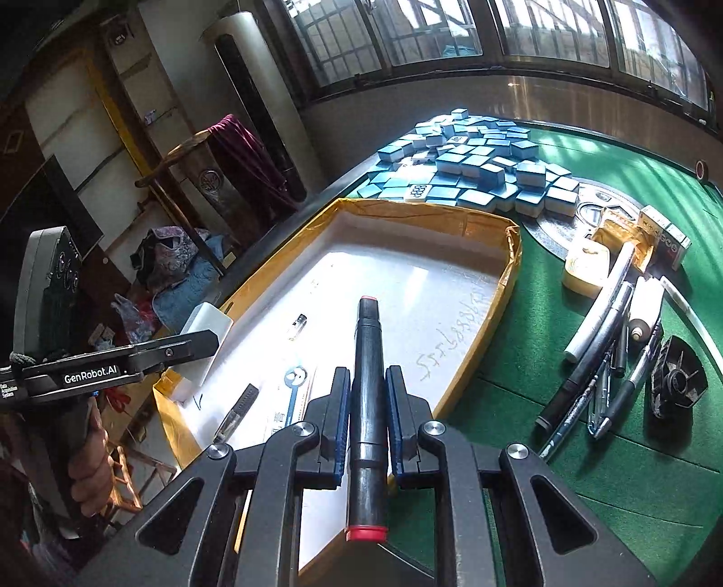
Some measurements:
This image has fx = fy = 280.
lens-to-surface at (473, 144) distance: 0.367 meters
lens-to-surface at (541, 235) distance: 0.252 meters
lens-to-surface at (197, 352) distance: 0.156 meters
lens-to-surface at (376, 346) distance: 0.131 meters
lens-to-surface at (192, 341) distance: 0.152 meters
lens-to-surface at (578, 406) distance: 0.133 meters
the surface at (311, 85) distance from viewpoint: 1.460 meters
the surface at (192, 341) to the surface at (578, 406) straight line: 0.255 meters
